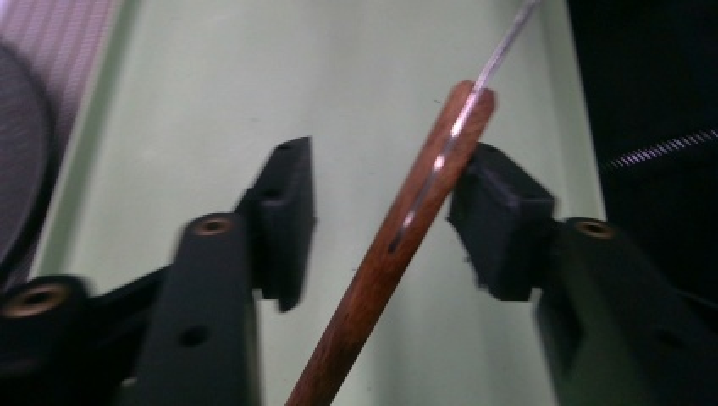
[request] Report the depth value at the surface at <441, 361>. Answer in mm. Just the number.
[reply] 163
[request] Estimate depth: the surface at <117, 95>. Answer in mm. Just the number.
[reply] 210
[request] Is the camera more than 300 millimetres away from the surface at <632, 73>? (Y/N)
[reply] N.
[request] Give me the depth of the surface at <624, 290>. Answer in mm. Just the number.
[reply] 61
[request] How far is the surface at <632, 73> to the surface at <624, 290> in mm? Just the number.
[reply] 192
[request] depth from camera for the surface at <214, 254>
Answer in mm. Just the number.
[reply] 68
[request] Distance from the surface at <441, 361> to the surface at <73, 66> in mm? Just the number.
[reply] 267
